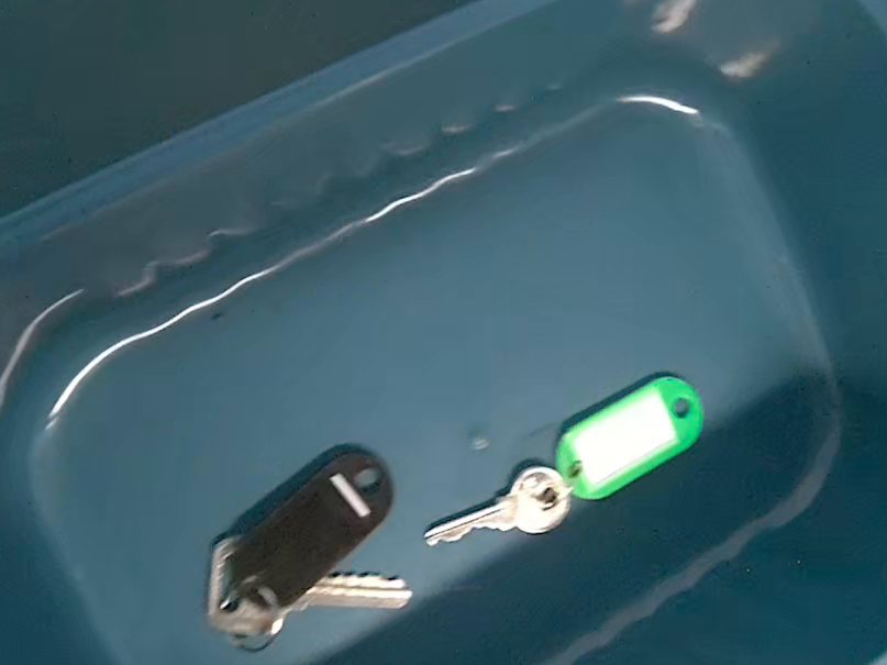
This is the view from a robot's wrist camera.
What width must the gripper clear to close on the black-tagged key at (289, 551) (centimetres)?
=> about 2.3 centimeters
Looking at the green-tagged key at (611, 446), how wide is it (centimetres)?
=> about 2.3 centimeters
Check the length of the green-tagged key at (611, 446). (Unit: centimetres)
=> about 4.8 centimeters
Distance of the green-tagged key at (611, 446) from the lens (centimetres)?
=> about 21.9 centimeters
Please report the distance between the lens and the black-tagged key at (289, 551). (Unit: centimetres)
=> about 20.0 centimeters
